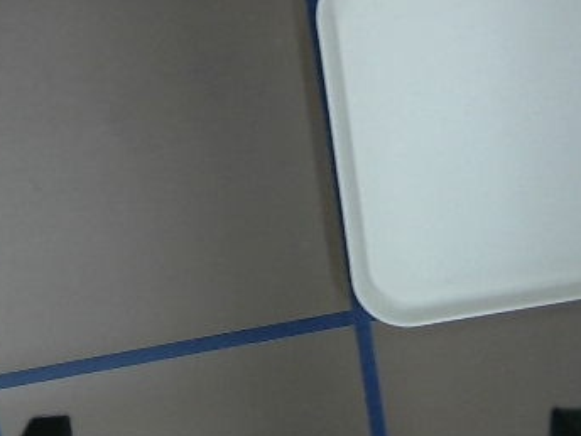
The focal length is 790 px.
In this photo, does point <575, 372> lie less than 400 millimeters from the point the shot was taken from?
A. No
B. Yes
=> A
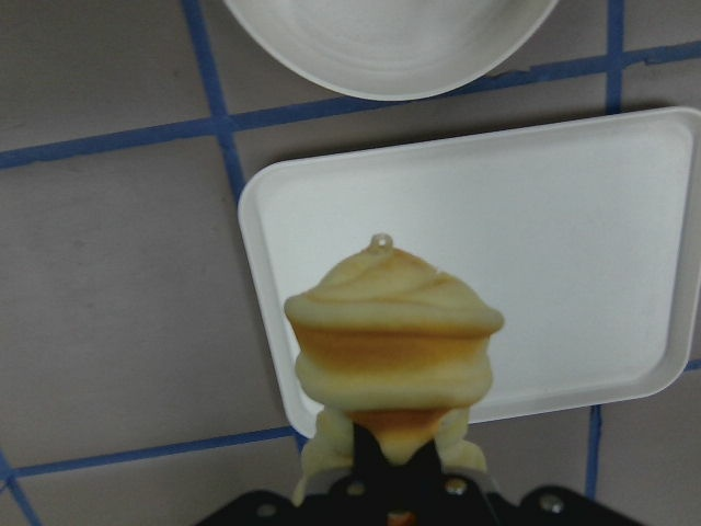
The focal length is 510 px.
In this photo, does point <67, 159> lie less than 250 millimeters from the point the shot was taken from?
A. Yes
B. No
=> B
